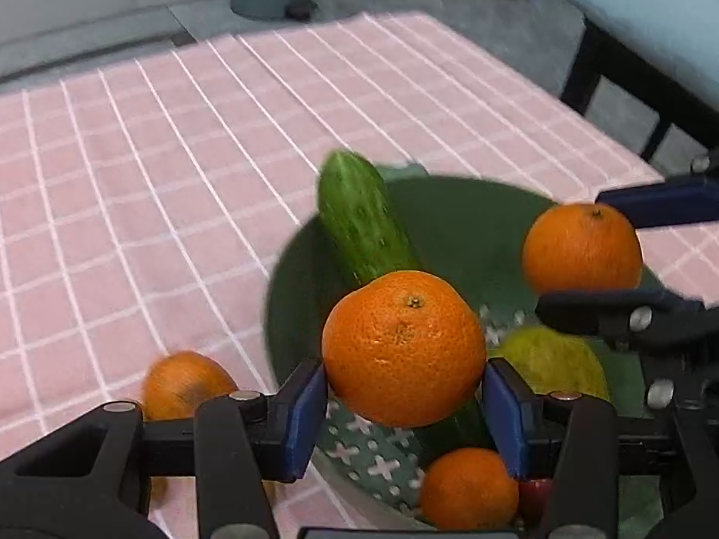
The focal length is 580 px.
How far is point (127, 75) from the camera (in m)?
0.458
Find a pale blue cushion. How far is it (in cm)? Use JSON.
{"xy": [708, 29], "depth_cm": 57.5}
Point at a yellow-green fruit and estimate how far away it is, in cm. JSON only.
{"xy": [555, 361], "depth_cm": 24.3}
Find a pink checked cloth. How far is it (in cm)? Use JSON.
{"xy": [61, 199], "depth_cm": 33.6}
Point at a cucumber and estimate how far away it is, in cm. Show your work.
Position in the image: (365, 222)
Edges: (327, 231), (391, 203)
Size in pixels = sqrt((391 - 327)^2 + (231 - 203)^2) = 70 px
True size: about 2.9 cm
Depth = focal length * true size / size in pixels = 580 * 2.9 / 70 = 24.0 cm
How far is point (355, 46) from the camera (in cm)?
56.3
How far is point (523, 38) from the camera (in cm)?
176.1
